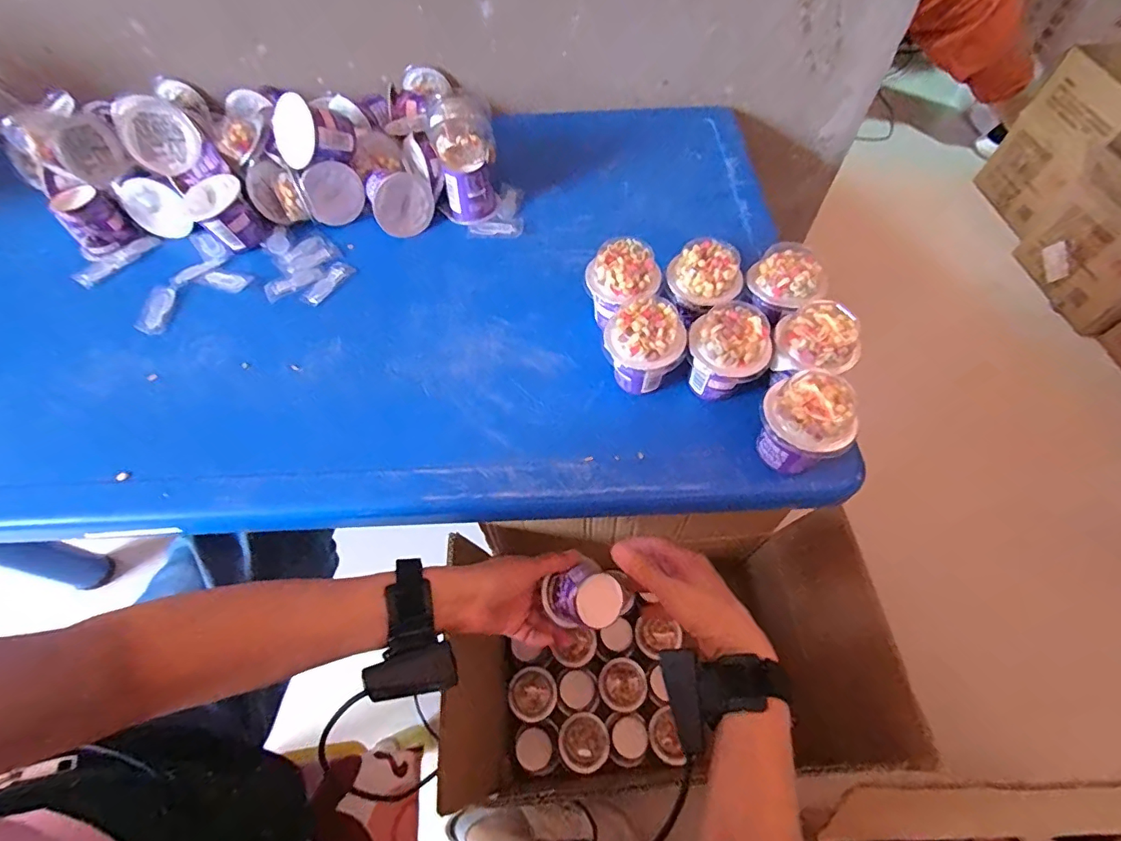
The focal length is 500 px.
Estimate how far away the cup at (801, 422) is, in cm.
39.8
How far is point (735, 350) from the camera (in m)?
0.405
